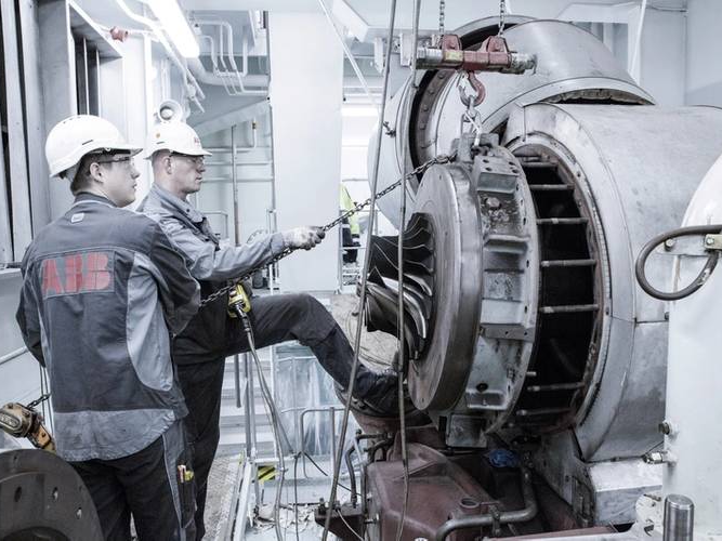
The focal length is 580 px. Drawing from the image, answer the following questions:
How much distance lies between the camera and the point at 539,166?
1.37m

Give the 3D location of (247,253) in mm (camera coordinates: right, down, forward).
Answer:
(-359, -53, 1840)

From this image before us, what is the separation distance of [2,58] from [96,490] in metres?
1.37

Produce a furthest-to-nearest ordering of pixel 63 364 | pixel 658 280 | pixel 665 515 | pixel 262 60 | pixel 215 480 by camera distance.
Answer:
pixel 262 60, pixel 215 480, pixel 63 364, pixel 658 280, pixel 665 515

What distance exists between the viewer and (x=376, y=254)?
1.53m

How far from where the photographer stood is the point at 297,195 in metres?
3.33

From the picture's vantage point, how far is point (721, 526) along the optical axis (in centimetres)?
86

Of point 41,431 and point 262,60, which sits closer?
point 41,431

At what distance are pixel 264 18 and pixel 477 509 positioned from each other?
3.66 meters

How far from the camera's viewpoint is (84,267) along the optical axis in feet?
4.38

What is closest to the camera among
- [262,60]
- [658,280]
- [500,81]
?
[658,280]

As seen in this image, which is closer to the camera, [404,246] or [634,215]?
[634,215]

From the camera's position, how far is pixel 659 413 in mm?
1180

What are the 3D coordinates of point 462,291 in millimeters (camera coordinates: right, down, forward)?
(200, 41, 1145)

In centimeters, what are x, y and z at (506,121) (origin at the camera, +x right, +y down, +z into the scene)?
(41, -42, 164)

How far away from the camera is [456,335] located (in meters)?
1.17

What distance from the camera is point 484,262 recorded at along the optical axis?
1.16 meters

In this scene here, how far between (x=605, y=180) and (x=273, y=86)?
2405 mm

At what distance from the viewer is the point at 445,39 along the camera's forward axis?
4.32ft

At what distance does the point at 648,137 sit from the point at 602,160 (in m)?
0.14

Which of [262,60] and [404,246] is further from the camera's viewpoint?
[262,60]

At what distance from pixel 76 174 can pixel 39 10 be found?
1006 mm

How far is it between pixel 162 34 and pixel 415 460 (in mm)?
3237
